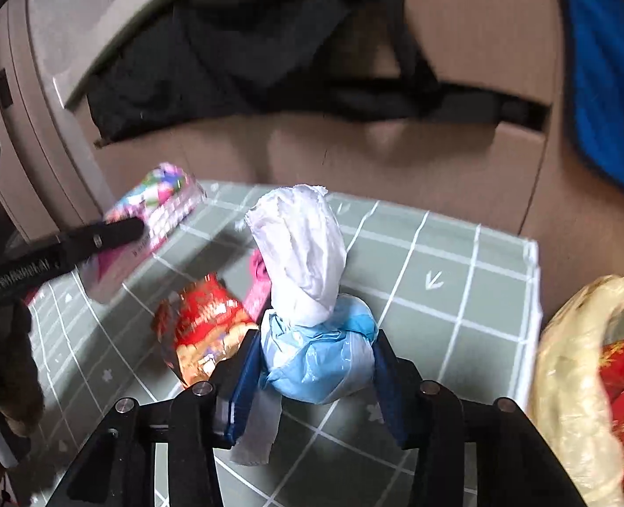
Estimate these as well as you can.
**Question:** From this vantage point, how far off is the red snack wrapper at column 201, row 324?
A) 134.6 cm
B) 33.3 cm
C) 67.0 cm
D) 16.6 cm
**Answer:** D

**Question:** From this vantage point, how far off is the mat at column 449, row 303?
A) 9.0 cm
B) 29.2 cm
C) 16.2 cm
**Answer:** C

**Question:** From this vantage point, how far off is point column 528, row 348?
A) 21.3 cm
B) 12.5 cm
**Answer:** B

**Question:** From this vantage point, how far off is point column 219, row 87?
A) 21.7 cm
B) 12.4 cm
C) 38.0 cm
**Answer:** A

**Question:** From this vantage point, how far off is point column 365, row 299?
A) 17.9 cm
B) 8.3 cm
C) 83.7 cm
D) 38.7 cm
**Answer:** A

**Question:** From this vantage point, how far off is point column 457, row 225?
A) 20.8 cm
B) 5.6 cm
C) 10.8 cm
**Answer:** A

